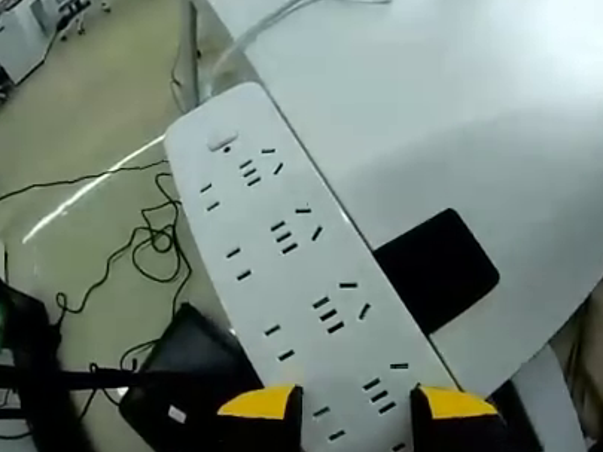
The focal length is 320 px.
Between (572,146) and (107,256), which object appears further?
(107,256)

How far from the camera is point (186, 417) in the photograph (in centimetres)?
69.4

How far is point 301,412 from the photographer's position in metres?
0.107

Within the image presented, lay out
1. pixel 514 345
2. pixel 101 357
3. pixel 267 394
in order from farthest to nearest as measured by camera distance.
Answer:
pixel 101 357 > pixel 514 345 > pixel 267 394

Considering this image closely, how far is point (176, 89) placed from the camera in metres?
1.318

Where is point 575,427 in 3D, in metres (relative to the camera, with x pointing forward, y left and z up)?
(0.157, -0.245, -0.187)

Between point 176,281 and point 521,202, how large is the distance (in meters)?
0.960

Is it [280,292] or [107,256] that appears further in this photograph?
[107,256]

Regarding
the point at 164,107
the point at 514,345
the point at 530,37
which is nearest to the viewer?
the point at 514,345

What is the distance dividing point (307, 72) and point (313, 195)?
0.114 meters

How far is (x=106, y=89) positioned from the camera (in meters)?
1.427

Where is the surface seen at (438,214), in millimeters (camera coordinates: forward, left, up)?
(157, -73, 7)

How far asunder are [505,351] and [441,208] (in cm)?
8.5

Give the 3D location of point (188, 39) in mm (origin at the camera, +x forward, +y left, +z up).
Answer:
(777, 360, 556)

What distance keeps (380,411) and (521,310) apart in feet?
0.307

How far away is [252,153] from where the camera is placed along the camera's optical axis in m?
0.168

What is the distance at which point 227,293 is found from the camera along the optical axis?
142mm

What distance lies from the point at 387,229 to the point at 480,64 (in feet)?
0.613

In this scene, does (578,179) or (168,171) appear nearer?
(578,179)

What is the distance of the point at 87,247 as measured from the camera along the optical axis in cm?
102.0

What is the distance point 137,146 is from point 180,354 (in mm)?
879

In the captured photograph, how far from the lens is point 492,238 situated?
0.491 feet

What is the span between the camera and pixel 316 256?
14.1 cm
